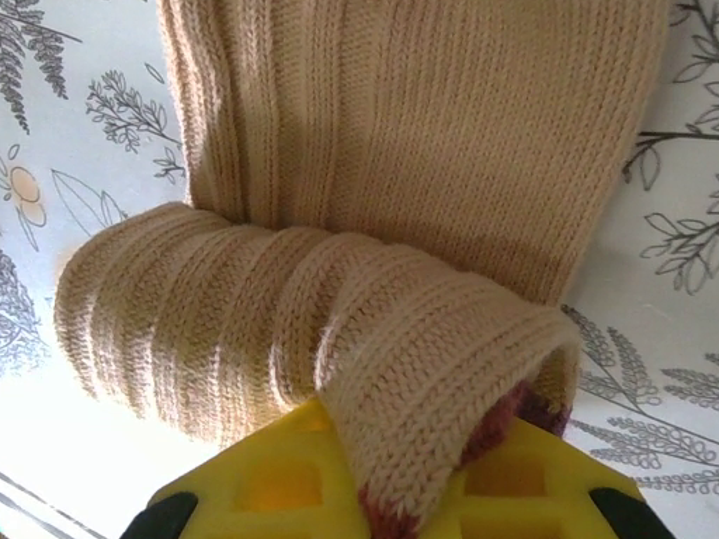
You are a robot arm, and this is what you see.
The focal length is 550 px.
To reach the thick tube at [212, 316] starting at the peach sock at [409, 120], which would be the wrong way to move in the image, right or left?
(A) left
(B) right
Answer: B
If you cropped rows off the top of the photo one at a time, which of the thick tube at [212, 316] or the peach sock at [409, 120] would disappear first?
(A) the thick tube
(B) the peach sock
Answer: B
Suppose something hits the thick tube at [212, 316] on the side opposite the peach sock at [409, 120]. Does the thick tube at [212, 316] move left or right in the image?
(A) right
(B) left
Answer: A
